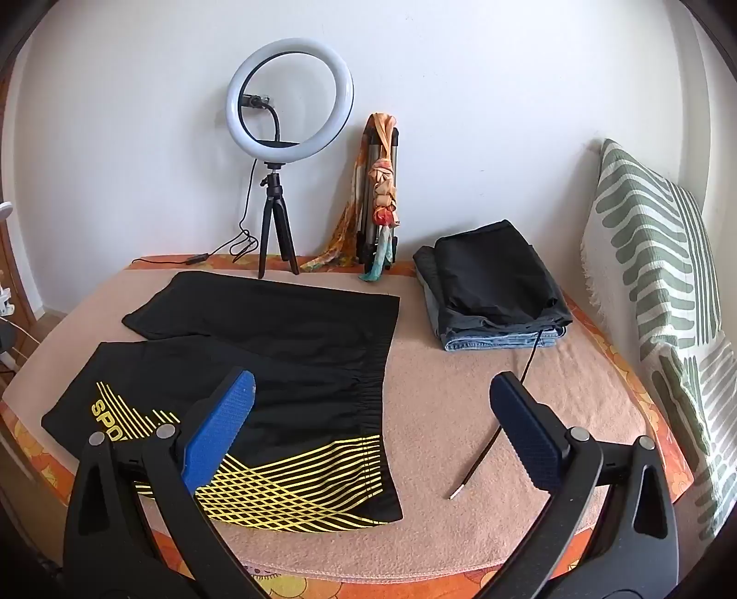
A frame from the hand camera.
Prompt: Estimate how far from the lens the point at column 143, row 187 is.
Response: About 55.5 centimetres.

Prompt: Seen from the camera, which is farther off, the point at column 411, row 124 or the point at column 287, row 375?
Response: The point at column 411, row 124.

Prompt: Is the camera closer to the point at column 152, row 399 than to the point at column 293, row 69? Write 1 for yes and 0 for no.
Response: 1

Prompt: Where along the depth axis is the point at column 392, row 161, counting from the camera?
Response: About 49.6 centimetres.

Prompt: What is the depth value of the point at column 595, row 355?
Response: About 39.2 centimetres.

